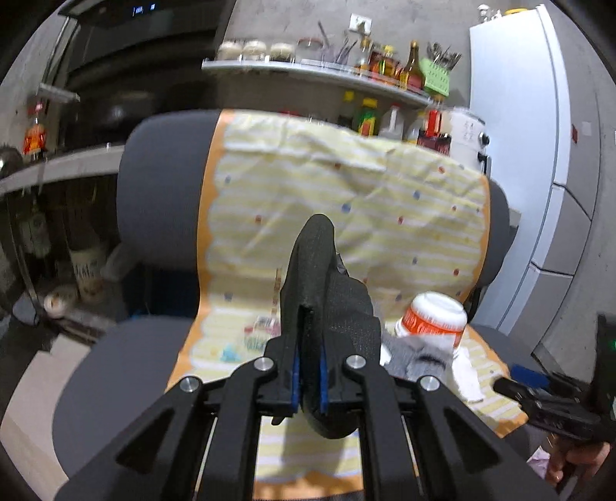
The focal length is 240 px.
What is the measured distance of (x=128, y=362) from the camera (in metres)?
0.237

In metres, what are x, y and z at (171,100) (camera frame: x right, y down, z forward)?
(-0.504, -0.592, 0.620)

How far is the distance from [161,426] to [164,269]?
38.5cm

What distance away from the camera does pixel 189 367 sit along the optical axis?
269 millimetres

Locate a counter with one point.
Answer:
(58,170)

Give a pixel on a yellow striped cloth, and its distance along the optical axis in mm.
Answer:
(327, 185), 358 mm

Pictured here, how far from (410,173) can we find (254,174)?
0.265 metres

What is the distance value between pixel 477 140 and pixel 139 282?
50.78 inches

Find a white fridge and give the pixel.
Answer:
(528, 154)

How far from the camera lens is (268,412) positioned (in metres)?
0.063

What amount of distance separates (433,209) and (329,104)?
55.0 cm

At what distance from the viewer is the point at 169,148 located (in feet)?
1.012

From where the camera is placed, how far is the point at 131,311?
2.207 feet

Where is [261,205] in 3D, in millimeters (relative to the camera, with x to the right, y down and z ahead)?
(-69, -84, 354)

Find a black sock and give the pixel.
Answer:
[327,293]

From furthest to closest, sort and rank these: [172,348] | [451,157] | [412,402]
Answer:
[451,157] > [172,348] > [412,402]

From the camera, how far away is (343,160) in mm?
353

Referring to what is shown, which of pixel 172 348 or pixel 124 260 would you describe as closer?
pixel 172 348

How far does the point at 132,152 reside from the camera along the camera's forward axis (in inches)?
11.43

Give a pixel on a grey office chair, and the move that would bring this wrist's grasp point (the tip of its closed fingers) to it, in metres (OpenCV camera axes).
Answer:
(162, 185), offset (-0.232, -0.154, 0.185)

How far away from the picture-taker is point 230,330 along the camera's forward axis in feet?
1.189

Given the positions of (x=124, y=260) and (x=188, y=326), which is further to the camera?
(x=124, y=260)
